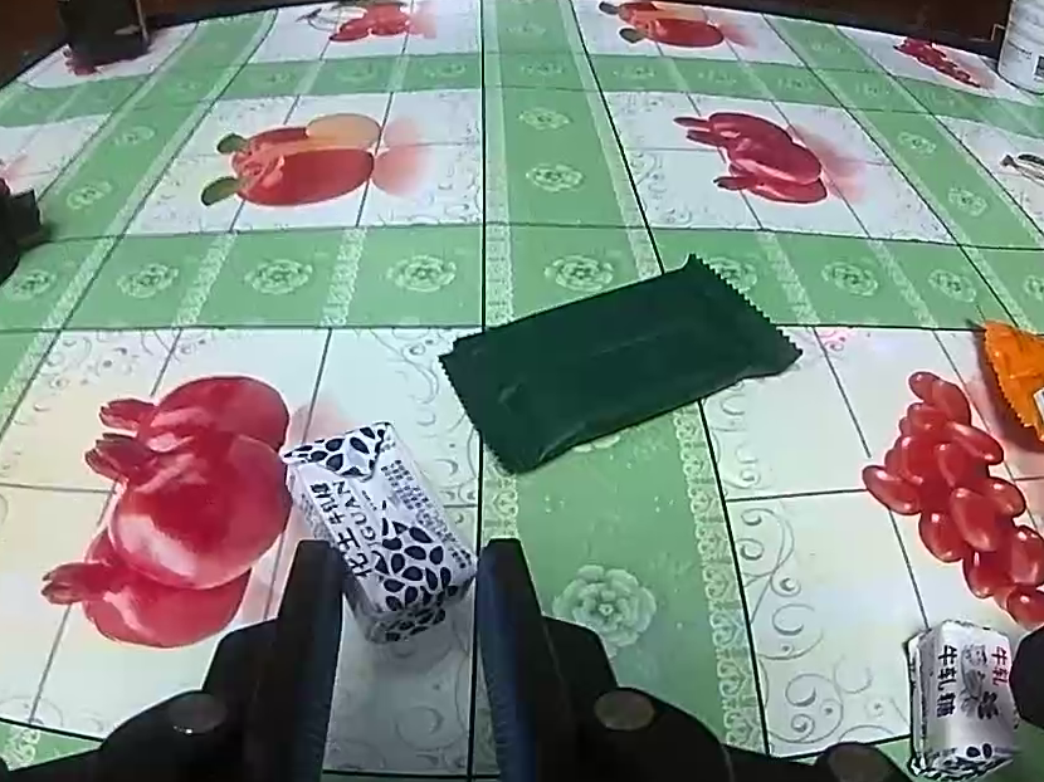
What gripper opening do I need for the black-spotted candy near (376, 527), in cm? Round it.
roughly 2 centimetres

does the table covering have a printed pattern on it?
yes, it's covered in printed patterns.

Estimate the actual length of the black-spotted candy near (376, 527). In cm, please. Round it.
roughly 4 centimetres

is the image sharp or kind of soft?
it's a bit soft and grainy, but the main things are still easy to make out.

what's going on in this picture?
a black two-fingered gripper is reaching toward a small white wrapped candy with dark spots on a fruit-patterned tablecloth, with a dark green packet and a few other items around it.

